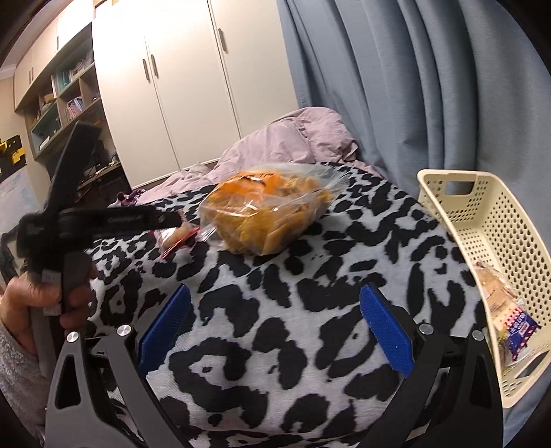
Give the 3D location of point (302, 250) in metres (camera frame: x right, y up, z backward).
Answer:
(0.025, -0.021, -0.180)

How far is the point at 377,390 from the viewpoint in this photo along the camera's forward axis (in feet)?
0.251

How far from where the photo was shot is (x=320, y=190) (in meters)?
0.162

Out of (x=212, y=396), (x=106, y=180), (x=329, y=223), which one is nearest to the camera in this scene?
(x=212, y=396)

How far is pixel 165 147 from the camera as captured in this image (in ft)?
3.894

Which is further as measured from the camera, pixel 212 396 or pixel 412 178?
pixel 412 178

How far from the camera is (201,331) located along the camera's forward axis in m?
0.135

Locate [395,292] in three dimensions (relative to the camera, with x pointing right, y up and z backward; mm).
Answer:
(84, -46, -124)

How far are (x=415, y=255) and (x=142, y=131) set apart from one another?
4.978ft

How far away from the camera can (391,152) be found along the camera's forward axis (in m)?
0.428

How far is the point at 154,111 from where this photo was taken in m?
1.043

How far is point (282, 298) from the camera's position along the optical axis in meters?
0.149

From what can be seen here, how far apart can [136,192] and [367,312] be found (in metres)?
1.598

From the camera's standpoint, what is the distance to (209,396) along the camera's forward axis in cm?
9.3

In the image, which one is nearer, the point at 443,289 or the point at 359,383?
the point at 359,383

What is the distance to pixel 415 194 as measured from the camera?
321mm

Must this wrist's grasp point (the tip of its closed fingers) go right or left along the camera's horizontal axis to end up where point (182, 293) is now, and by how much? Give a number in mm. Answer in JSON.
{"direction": "left", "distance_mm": 49}

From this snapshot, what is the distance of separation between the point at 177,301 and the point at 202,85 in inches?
51.79

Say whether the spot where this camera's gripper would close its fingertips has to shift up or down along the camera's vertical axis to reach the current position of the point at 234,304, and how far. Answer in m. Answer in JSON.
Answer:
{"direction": "down", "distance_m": 0.023}

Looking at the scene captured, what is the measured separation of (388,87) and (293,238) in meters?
0.324

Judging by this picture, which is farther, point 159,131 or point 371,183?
point 159,131

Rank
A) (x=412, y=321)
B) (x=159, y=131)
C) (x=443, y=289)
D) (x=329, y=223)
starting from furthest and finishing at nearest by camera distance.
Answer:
1. (x=159, y=131)
2. (x=329, y=223)
3. (x=443, y=289)
4. (x=412, y=321)

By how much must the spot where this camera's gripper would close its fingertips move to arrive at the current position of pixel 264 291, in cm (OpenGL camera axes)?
(-0.8, -1.4, -2.7)

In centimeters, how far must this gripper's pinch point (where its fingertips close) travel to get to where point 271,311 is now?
2.7

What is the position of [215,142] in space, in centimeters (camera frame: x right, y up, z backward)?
(-36.2, 51.7, -121.3)

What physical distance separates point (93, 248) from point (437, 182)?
56.1 cm

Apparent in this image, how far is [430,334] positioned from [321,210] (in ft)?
0.455
